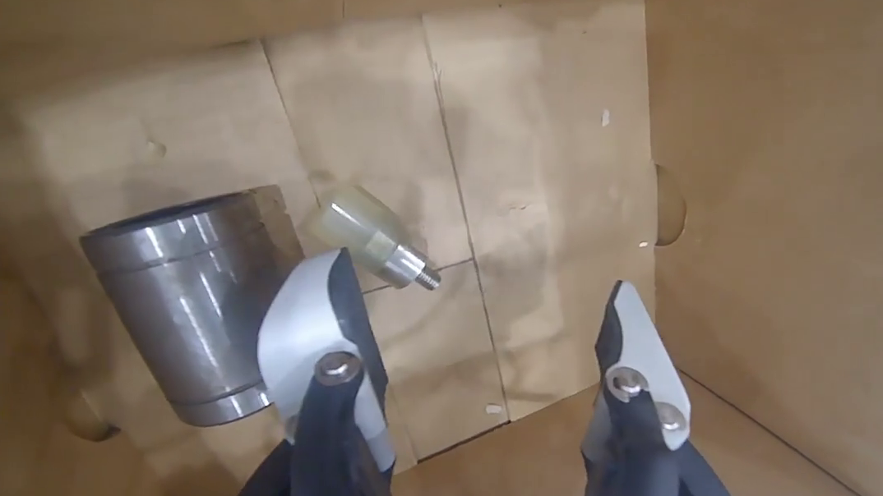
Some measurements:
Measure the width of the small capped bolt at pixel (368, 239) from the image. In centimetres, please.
about 2.8 centimetres
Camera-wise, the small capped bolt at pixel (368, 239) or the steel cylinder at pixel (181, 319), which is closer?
the steel cylinder
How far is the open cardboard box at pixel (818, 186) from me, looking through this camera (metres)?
about 0.143 metres
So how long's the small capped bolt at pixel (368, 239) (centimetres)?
about 6.2 centimetres
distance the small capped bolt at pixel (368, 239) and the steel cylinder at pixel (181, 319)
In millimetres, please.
about 74 millimetres
